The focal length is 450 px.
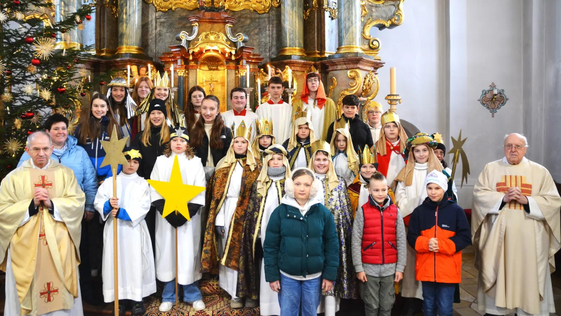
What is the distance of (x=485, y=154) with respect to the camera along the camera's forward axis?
390 inches

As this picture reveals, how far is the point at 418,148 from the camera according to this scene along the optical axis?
14.9ft

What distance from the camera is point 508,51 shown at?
31.9 ft

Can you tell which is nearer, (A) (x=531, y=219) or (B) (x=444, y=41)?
(A) (x=531, y=219)

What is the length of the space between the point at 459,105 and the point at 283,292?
7.60 meters

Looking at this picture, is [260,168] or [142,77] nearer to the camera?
[260,168]

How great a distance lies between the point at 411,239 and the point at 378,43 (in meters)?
5.23

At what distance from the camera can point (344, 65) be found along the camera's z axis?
777 centimetres

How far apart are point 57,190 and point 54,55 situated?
1744 millimetres

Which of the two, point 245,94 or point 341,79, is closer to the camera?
point 245,94

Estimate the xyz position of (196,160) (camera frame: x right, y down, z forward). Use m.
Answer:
(-0.88, 0.03, 4.75)

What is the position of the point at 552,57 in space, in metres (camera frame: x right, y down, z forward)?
(5.25, -1.94, 8.73)

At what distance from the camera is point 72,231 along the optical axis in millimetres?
4105

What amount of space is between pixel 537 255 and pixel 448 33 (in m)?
6.85

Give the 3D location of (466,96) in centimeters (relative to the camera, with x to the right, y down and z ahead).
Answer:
(409, -136, 993)

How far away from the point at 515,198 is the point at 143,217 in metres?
3.62

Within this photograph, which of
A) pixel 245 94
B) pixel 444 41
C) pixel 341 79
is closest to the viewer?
pixel 245 94

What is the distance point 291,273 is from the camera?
3760 millimetres

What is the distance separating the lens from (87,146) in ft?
16.0

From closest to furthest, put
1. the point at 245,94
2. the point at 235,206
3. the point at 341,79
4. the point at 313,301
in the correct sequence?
the point at 313,301, the point at 235,206, the point at 245,94, the point at 341,79

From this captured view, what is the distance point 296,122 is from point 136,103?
7.63 feet

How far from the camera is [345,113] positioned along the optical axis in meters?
5.54

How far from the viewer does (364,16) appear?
8.64 meters
